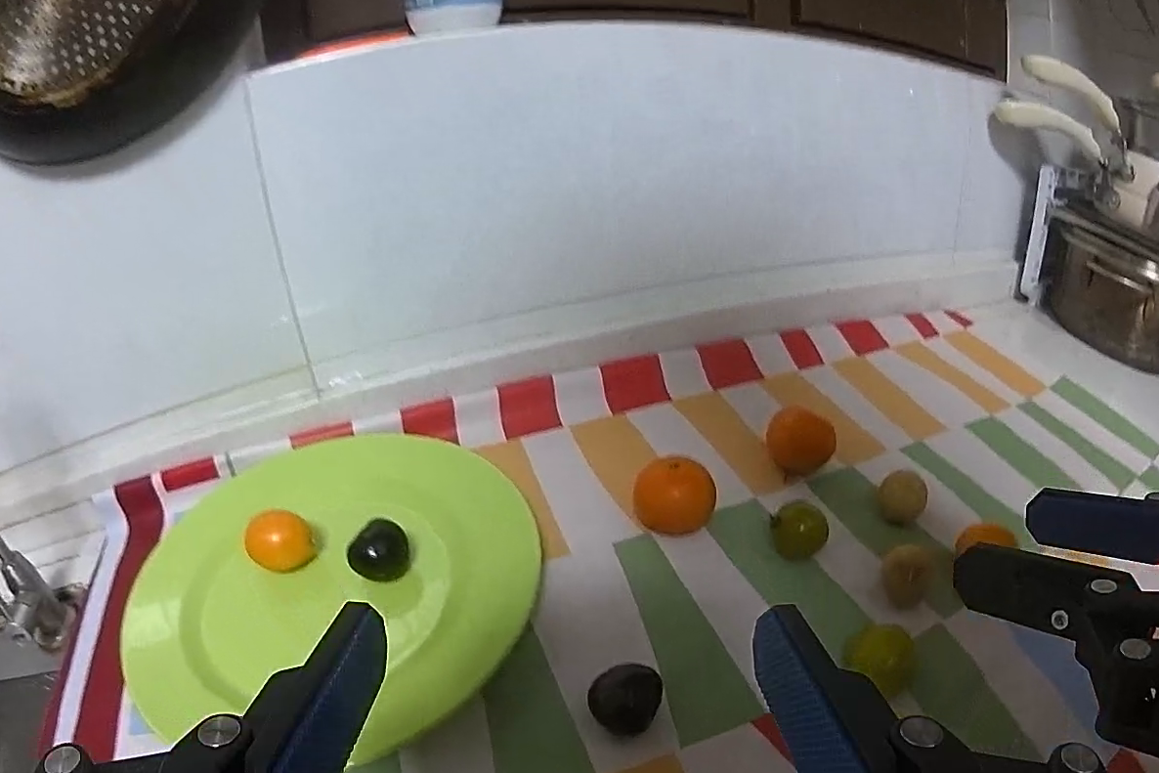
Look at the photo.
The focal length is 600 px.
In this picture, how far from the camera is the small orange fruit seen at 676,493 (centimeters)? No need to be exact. The small orange fruit seen at 676,493 has a depth from the camera of 28 cm.
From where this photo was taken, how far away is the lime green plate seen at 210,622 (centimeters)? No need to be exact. Along the camera's viewing axis, the lime green plate seen at 210,622 is 25 cm out.
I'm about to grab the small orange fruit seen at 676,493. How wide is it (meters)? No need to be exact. A grasp on the small orange fruit seen at 676,493 requires a jaw opening of about 0.04 m.
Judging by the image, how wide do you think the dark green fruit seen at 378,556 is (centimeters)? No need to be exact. The real width of the dark green fruit seen at 378,556 is roughly 3 cm.
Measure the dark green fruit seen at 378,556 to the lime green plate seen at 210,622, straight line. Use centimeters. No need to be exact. The 3D distance between the dark green fruit seen at 378,556 and the lime green plate seen at 210,622 comes to 10 cm.
